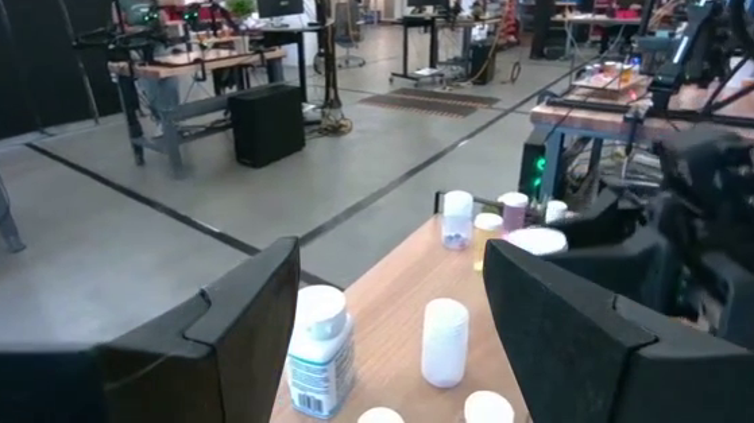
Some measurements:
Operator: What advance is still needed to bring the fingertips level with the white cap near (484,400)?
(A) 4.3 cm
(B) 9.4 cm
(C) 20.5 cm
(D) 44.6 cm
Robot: (B) 9.4 cm
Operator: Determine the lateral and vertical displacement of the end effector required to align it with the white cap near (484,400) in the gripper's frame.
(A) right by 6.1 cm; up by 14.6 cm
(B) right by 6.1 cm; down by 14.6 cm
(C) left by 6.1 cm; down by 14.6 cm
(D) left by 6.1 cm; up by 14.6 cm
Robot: (B) right by 6.1 cm; down by 14.6 cm
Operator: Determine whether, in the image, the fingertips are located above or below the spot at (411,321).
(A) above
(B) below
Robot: (A) above
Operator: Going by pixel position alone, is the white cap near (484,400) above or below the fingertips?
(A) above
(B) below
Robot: (B) below
